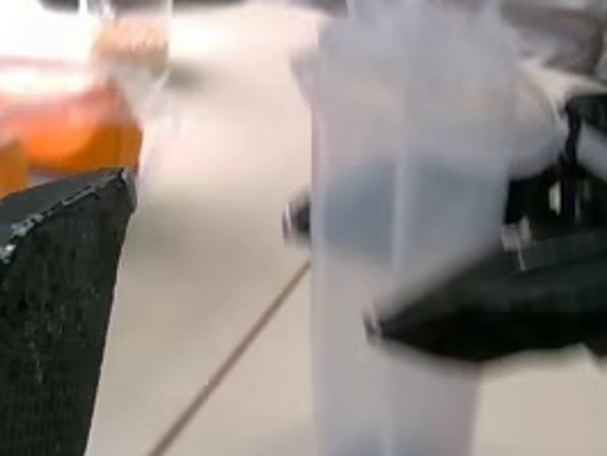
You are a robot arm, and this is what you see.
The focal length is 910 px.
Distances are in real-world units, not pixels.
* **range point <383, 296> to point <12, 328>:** 4.4 inches
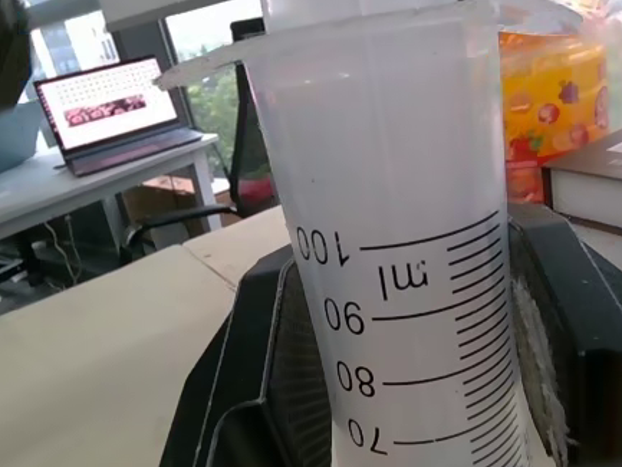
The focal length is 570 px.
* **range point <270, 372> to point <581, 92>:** 12.9 inches
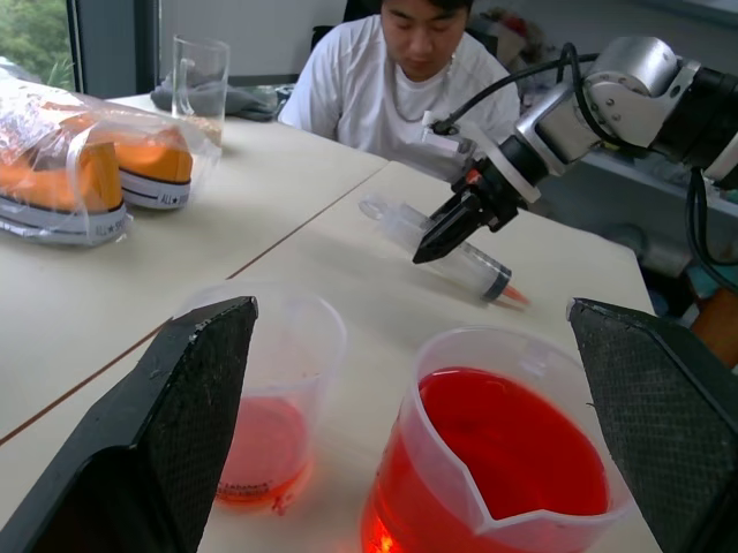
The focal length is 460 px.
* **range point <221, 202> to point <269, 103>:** 14.5 inches
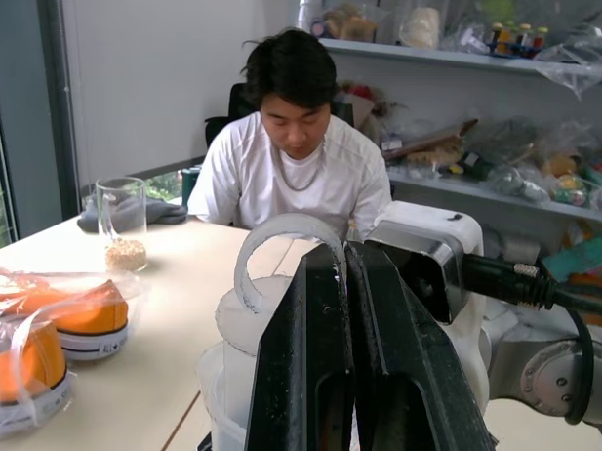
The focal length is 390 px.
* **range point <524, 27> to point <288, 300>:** 61.4 inches
